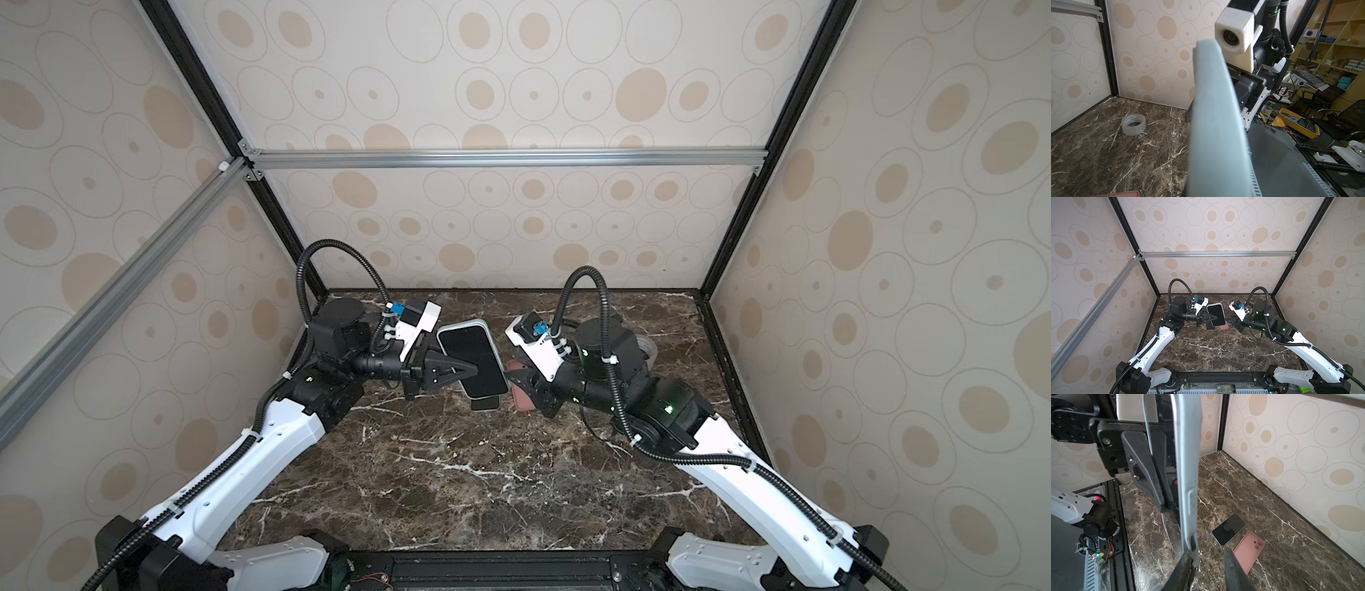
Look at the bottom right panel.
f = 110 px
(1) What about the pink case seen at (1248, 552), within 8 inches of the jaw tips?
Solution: no
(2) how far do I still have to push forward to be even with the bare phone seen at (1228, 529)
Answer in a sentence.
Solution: To be level with the bare phone seen at (1228, 529), the gripper must still advance 28.3 centimetres.
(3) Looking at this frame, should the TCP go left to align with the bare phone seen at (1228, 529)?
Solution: no
